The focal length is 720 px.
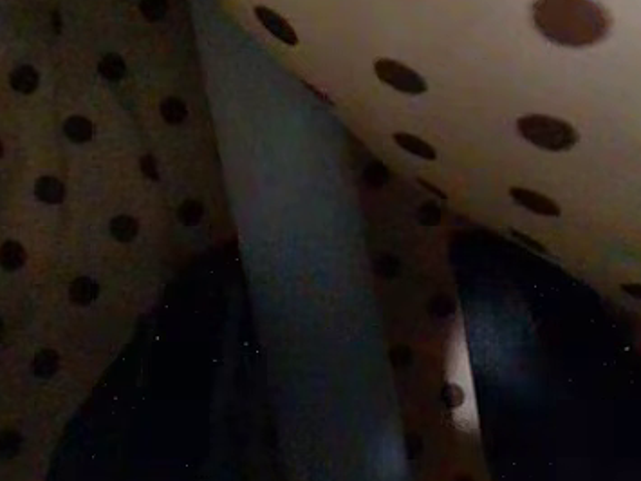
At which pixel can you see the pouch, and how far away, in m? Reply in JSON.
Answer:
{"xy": [343, 0], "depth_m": 0.059}

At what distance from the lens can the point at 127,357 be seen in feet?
0.25

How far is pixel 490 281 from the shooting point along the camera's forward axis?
0.08 m

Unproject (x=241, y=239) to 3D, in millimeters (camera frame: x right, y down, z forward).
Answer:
(-10, 0, 88)

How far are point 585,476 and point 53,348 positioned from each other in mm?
66

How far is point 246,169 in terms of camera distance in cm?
8.5

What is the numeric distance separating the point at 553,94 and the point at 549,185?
0.01 m

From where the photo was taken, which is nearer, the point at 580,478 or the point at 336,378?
the point at 580,478

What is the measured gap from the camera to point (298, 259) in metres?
0.09

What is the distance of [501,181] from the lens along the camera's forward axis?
69mm

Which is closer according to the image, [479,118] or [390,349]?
[479,118]

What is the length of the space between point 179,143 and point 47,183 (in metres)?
0.02

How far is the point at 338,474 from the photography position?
0.298 feet

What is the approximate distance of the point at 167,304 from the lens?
0.08 meters

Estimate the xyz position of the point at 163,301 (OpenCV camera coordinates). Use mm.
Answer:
(-19, 7, 85)

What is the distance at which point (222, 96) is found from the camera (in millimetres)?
85

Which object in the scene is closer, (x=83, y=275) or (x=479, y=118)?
(x=479, y=118)
